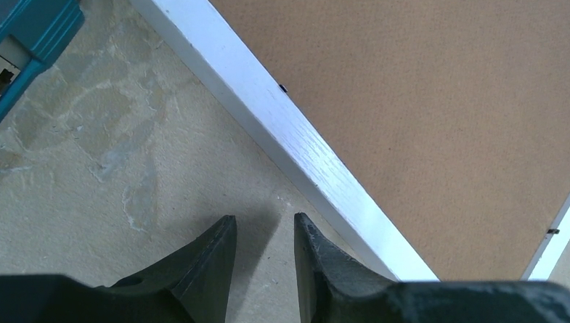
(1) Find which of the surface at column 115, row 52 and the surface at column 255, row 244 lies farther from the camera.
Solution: surface at column 255, row 244
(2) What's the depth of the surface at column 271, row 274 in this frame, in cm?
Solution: 15.9
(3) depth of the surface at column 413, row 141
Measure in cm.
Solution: 19.5
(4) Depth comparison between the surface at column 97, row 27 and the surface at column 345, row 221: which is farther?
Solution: surface at column 345, row 221
